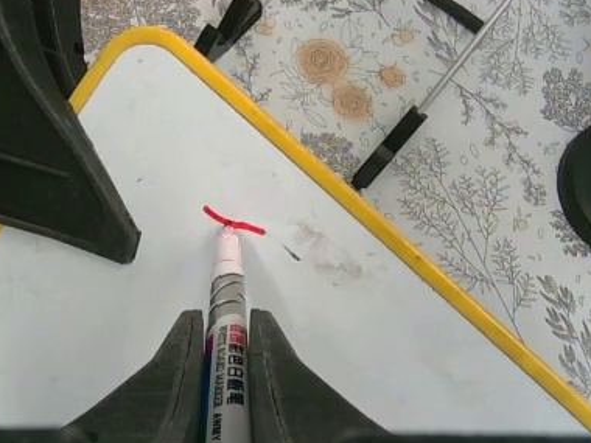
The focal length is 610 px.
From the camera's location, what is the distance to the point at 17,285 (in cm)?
22.7

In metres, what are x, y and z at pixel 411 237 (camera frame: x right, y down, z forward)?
(0.081, 0.011, 0.443)

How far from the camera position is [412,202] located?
451 millimetres

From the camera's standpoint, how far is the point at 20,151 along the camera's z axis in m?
0.21

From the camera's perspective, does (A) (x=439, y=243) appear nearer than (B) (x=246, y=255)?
No

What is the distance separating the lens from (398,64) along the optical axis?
48.4 centimetres

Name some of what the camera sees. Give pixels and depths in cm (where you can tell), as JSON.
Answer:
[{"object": "marker", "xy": [223, 395], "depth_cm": 11.0}, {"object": "wire stand", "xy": [451, 8]}]

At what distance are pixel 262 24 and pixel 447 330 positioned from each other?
0.35 meters

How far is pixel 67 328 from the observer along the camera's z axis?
224 mm

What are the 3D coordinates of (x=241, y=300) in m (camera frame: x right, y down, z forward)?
(-0.014, 0.020, 0.155)

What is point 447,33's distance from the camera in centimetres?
49.6

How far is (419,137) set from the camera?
46.7 cm

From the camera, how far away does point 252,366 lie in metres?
0.11

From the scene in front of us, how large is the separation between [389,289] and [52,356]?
130 millimetres

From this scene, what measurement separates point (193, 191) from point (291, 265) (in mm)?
42

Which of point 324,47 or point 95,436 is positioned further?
point 324,47

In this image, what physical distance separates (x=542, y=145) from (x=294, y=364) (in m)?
0.42
